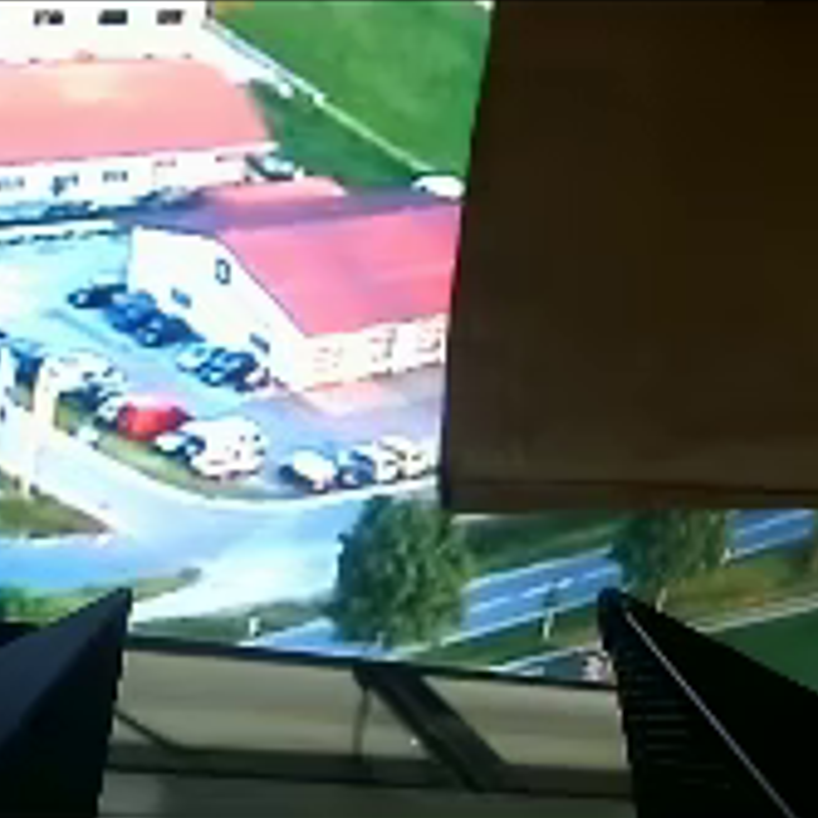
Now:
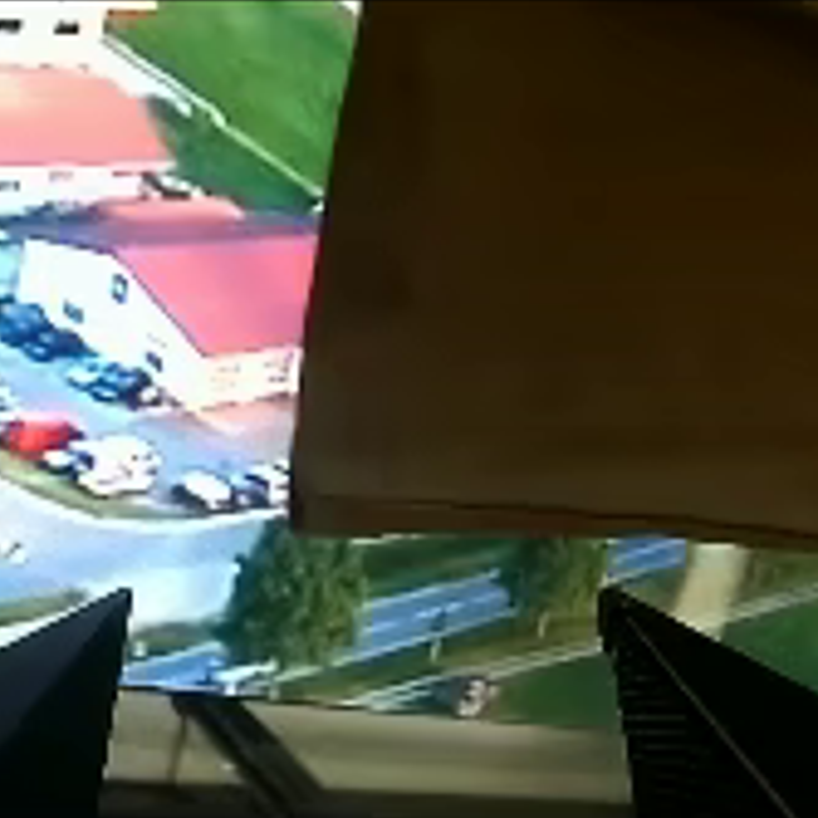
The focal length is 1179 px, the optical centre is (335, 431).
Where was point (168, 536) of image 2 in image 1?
[276, 515]
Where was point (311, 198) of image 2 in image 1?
[413, 173]
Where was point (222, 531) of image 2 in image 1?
[328, 510]
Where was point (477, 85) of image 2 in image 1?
[583, 53]
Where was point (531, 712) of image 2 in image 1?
hidden
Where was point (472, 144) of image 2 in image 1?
[579, 114]
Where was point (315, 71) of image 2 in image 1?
[417, 47]
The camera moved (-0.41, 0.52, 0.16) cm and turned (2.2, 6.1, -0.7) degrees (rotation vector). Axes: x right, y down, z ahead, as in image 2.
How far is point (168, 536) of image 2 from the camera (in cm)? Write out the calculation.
Same point in image 1: (276, 515)
Lens distortion: small
Corrected for the turn = (276, 515) rotated by (-2.2, -6.1, 0.7) degrees = (147, 560)
Disparity in y = 560 - 536 = 24 px
Pixels from centre = 560 - 431 = 129 px
Depth = (focal length × move down - pixels from centre × move ahead) / disparity = (1179 × 0.52 - 129 × 0.16) / 24 = (613.08 - 20.64) / 24 = 592.44 / 24 = 24.7 cm
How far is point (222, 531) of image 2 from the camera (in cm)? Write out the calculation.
Same point in image 1: (328, 510)
Lens distortion: small
Corrected for the turn = (328, 510) rotated by (-2.2, -6.1, 0.7) degrees = (200, 555)
Disparity in y = 555 - 531 = 24 px
Pixels from centre = 555 - 431 = 124 px
Depth = (focal length × move down - pixels from centre × move ahead) / disparity = (1179 × 0.52 - 124 × 0.16) / 24 = (613.08 - 19.84) / 24 = 593.24 / 24 = 24.7 cm
